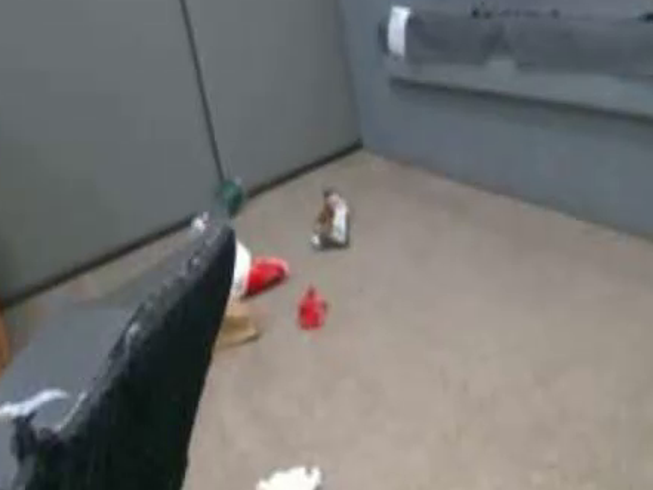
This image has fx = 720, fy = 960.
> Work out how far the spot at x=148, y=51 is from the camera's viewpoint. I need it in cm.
176.9 cm.
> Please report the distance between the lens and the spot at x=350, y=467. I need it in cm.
94.5 cm.
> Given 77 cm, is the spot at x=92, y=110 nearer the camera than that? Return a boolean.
False
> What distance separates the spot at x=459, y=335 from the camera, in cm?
112.3 cm.
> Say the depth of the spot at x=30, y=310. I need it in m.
1.720 m.
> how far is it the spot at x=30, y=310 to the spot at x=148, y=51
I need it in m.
0.507 m.
